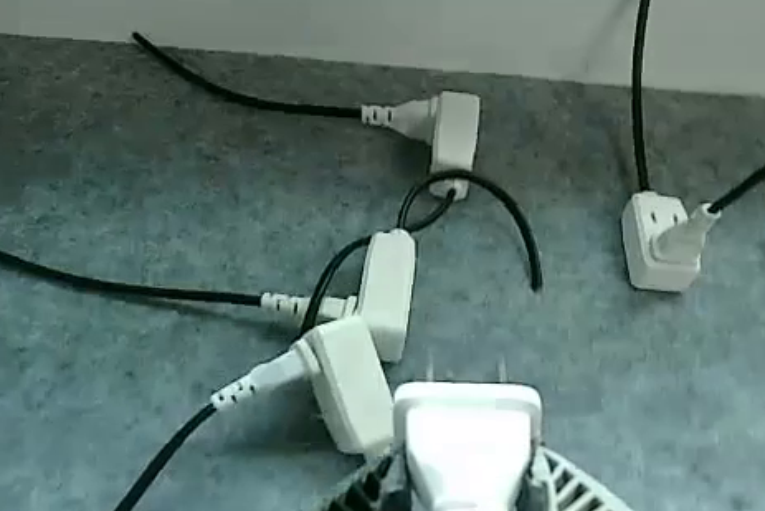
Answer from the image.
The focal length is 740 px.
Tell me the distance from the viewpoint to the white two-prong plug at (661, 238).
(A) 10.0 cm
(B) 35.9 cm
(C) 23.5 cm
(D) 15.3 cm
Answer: (B) 35.9 cm
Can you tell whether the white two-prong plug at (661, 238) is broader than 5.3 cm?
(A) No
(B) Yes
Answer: (A) No
